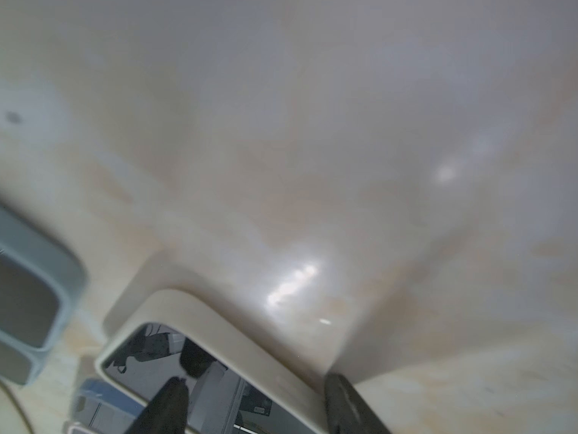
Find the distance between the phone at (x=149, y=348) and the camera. around 8.0 cm
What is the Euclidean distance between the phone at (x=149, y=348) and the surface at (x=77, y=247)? around 4.0 cm
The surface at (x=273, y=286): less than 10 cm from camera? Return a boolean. true
